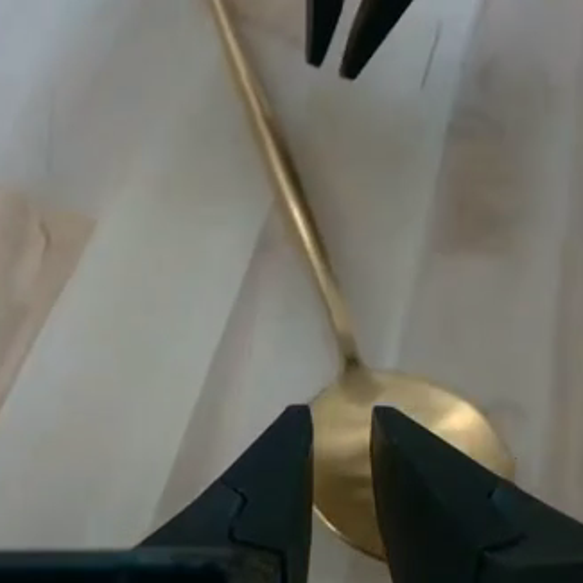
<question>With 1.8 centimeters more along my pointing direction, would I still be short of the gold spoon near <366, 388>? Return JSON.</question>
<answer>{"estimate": true}</answer>
